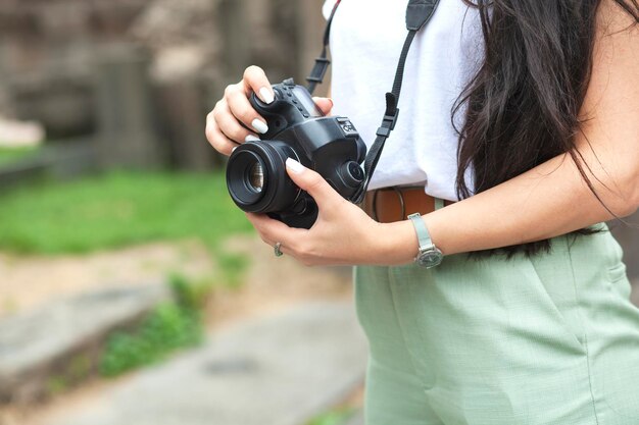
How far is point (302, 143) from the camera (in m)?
1.418
